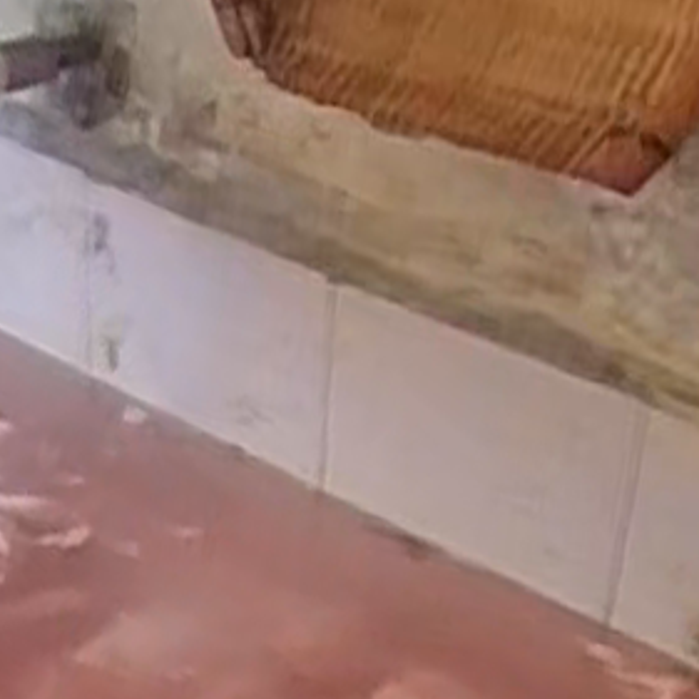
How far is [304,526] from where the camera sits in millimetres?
1082

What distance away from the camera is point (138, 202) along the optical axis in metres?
1.08

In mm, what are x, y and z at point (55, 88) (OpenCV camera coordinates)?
(-183, -163, 1102)

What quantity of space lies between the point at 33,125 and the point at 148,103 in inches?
3.54

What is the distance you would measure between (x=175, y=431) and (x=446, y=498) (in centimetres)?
19.9

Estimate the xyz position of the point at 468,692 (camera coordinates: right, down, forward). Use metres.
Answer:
(0.066, 0.189, 0.967)

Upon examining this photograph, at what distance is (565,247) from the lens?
938mm

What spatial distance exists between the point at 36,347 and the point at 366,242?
0.971ft

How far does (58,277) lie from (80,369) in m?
0.07

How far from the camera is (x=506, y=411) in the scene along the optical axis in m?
0.99

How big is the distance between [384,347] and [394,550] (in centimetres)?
12.6

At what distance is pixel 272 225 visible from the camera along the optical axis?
1.06 meters

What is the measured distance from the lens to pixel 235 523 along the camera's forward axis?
109.6 centimetres

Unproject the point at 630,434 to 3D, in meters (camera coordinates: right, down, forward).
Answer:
(0.149, 0.046, 0.955)

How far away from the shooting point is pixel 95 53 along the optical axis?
106.7 centimetres

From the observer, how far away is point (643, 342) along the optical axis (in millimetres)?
942

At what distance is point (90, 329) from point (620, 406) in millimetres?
378

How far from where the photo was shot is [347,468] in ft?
3.51
